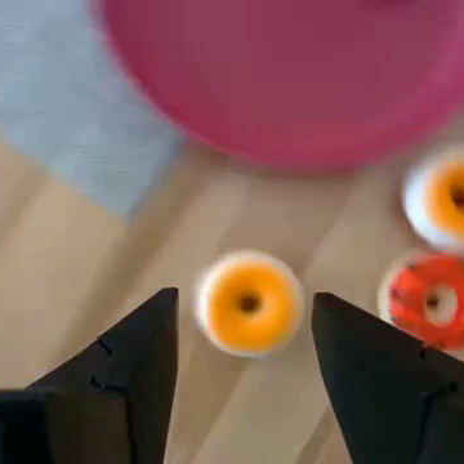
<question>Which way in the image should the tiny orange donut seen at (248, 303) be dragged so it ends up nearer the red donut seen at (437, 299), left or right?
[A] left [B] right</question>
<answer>[B]</answer>
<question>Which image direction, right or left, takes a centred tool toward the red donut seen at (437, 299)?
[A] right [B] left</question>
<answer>[A]</answer>
